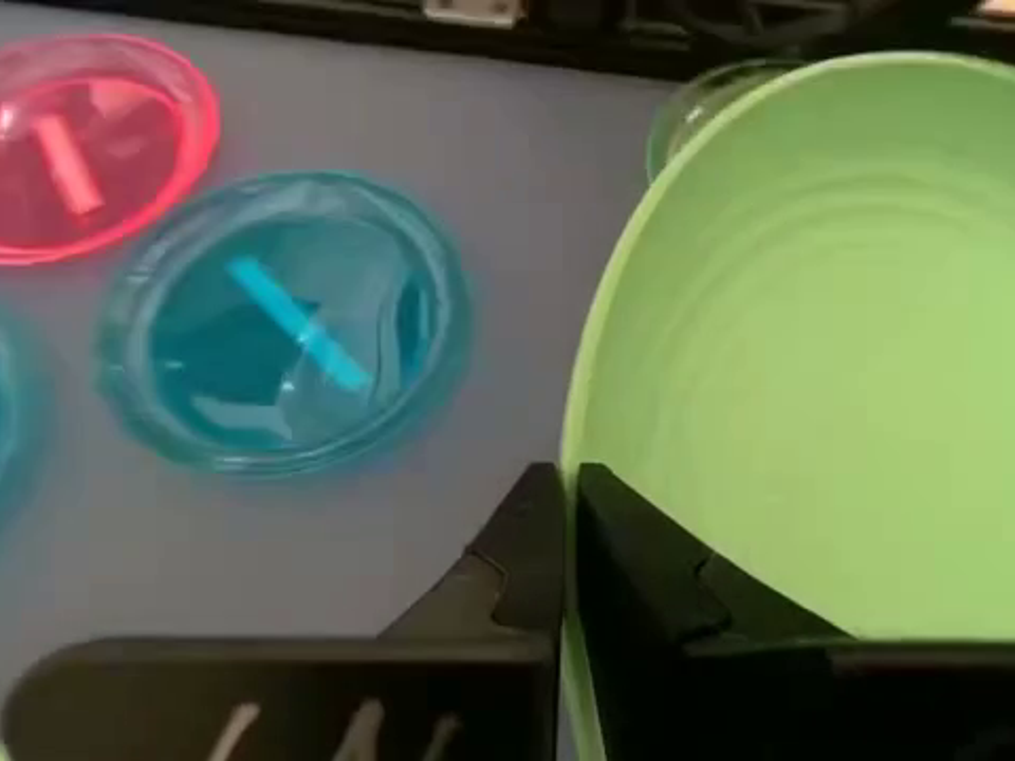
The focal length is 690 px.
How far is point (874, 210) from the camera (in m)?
0.15
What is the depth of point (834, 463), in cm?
14.8
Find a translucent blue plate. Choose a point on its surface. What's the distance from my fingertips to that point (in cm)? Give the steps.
Where the fingertips would meet: pixel (564, 507), depth ~ 11.0 cm
Translucent blue plate: pixel (286, 324), depth ~ 29.7 cm
Ahead = object depth - fingertip depth = 29.7 - 11.0 = 18.7 cm
Right of the fingertips ~ -10.3 cm
Down from the fingertips ~ -4.6 cm
Total distance = sqrt(ahead**2 + right**2 + down**2) = sqrt(18.7**2 + (-10.3)**2 + (-4.6)**2) = 21.8 cm
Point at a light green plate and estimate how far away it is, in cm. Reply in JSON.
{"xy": [872, 390], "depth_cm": 15.1}
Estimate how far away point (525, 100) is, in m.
0.37
